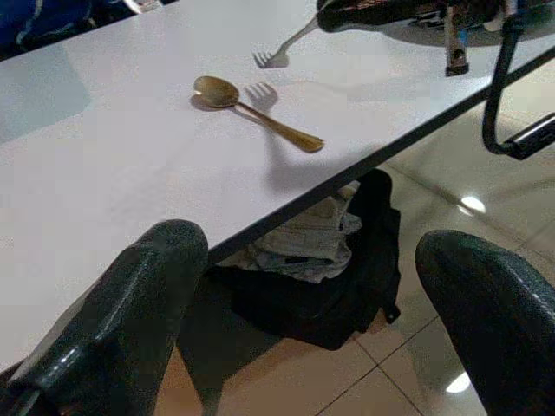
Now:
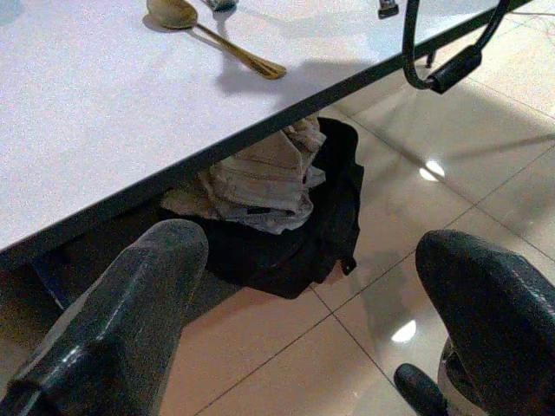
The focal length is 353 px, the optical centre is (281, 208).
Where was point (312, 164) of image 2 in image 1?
[347, 211]
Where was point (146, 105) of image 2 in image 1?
[196, 182]
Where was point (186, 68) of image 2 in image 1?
[230, 144]
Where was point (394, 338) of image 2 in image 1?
[444, 392]
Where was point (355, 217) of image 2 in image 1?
[395, 263]
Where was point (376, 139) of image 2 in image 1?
[410, 182]
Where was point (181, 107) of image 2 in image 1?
[228, 183]
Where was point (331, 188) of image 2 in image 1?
[368, 234]
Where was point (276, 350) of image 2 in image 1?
[320, 406]
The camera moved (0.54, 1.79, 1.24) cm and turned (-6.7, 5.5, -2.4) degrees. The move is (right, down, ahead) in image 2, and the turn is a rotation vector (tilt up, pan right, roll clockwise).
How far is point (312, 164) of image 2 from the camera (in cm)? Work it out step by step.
Match in image 1: (347, 211)
Lens distortion: small
Without the rotation = (347, 211) rotated by (6.7, -5.5, 2.4) degrees = (313, 172)
Disparity in y = 172 - 164 = 8 px, too small to triangulate
Depth by eye: about 92.6 cm
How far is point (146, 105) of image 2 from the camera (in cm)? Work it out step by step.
Match in image 1: (196, 182)
Lens distortion: small
Without the rotation = (196, 182) rotated by (6.7, -5.5, 2.4) degrees = (160, 134)
Disparity in y = 134 - 105 = 29 px
Pixels from centre = 134 - 208 = -74 px
Depth = (focal length * move down - pixels from centre * move ahead) / disparity = (353 * 1.79 - (-74) * 1.24) / 29 = (631.87 - (-91.76)) / 29 = 723.63 / 29 = 25.0 cm
